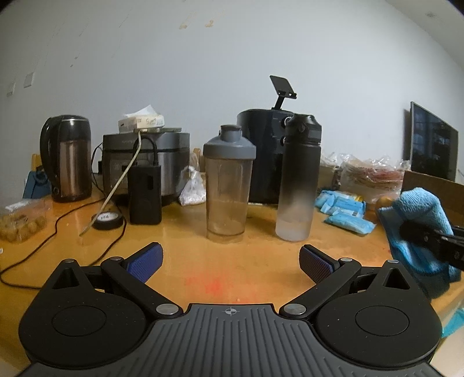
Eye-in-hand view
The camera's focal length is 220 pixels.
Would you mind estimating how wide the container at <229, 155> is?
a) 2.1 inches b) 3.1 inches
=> b
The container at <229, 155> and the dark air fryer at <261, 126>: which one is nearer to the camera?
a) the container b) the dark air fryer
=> a
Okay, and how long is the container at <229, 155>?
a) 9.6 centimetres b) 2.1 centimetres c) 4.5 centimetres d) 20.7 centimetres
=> d
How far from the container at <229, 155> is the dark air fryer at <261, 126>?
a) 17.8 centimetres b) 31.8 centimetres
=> b
